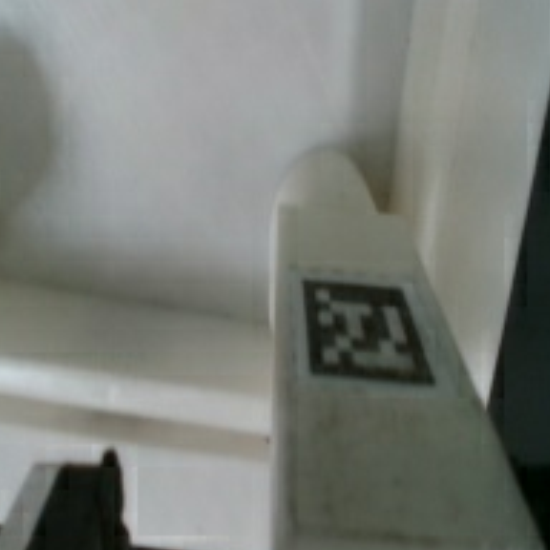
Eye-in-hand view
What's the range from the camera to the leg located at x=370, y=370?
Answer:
7 cm.
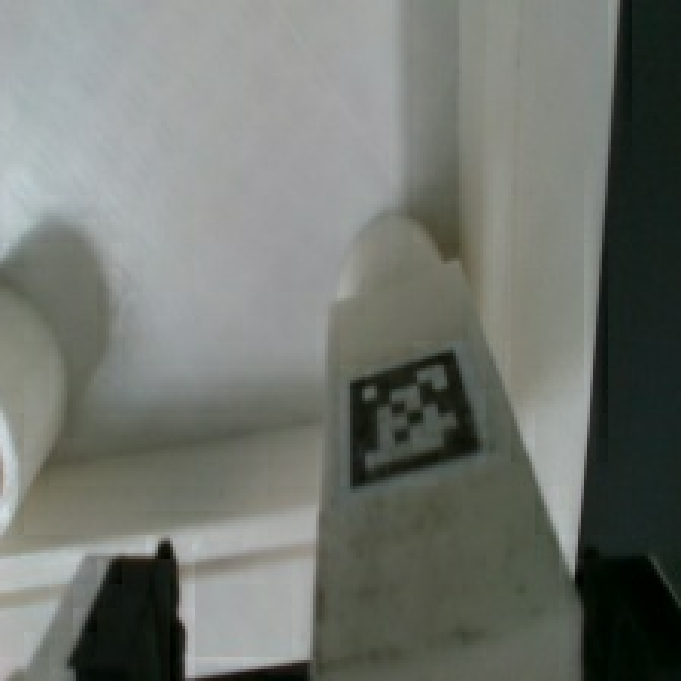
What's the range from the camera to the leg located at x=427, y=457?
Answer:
7 cm.
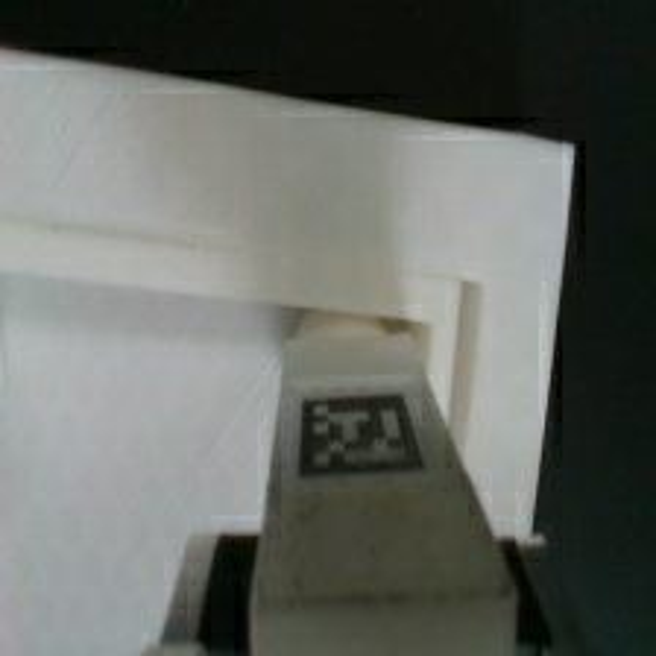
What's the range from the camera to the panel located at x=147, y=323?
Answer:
13 cm.
